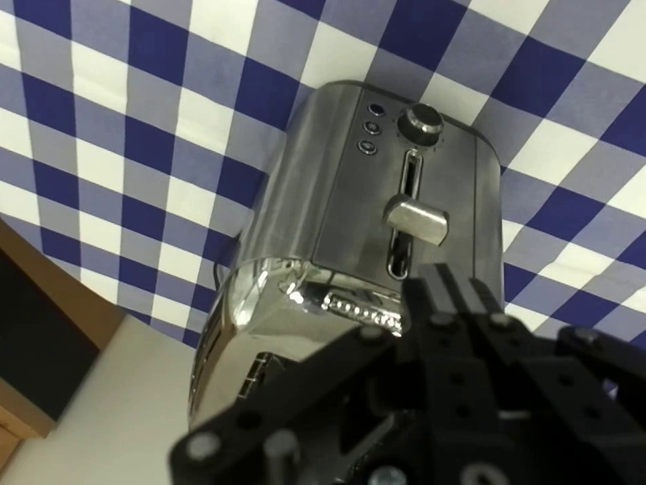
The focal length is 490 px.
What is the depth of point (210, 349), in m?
0.253
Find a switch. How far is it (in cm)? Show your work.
Position in the image: (416, 220)
Edges: (387, 207), (447, 231)
Apparent span = sqrt((447 - 387)^2 + (231 - 207)^2) = 65 px
Real span ≈ 3.2 cm
Depth = focal length * real span / apparent span = 490 * 3.2 / 65 = 24.1 cm
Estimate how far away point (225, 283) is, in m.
0.249
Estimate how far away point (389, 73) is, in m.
0.323
